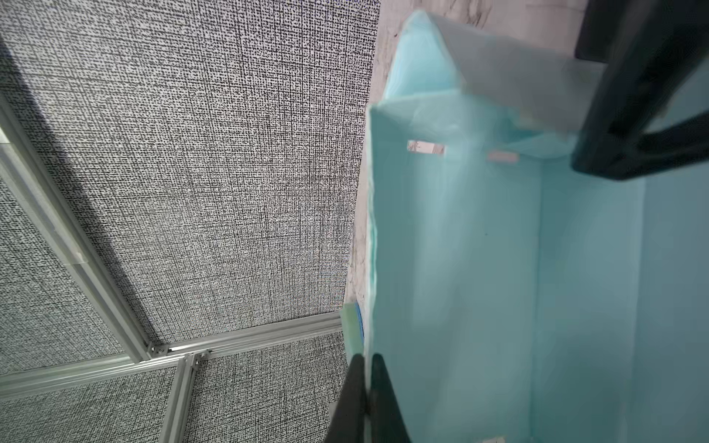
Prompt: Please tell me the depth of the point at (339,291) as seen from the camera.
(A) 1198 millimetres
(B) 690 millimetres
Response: (B) 690 millimetres

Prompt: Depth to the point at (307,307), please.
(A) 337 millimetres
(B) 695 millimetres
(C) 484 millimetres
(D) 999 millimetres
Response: (B) 695 millimetres

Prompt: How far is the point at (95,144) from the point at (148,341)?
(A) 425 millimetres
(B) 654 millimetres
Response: (A) 425 millimetres

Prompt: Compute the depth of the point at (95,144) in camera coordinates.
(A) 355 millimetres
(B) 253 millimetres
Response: (A) 355 millimetres

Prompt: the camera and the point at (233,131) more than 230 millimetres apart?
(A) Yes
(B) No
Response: (A) Yes

